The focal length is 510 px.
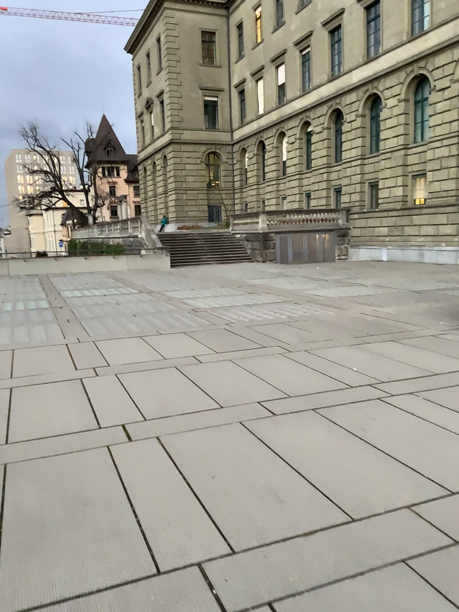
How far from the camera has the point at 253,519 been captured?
2934 millimetres

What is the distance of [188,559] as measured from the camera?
2576 mm

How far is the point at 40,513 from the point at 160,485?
749 mm

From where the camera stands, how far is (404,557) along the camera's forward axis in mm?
2559

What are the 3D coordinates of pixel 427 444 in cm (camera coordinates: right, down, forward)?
(154, 112, 392)

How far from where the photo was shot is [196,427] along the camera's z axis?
14.2 feet

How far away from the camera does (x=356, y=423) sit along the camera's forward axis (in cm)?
435

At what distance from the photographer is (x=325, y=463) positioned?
362cm

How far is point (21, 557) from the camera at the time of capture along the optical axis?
8.59 feet

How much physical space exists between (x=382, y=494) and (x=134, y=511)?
1538mm

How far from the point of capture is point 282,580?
7.85ft

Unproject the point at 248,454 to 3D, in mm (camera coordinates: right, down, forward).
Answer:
(151, 1161, 3801)

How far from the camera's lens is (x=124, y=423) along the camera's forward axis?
4.47 m

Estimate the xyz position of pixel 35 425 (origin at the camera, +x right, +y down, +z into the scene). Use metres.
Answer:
(-1.68, 1.10, 4.44)

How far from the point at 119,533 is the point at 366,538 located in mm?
1346
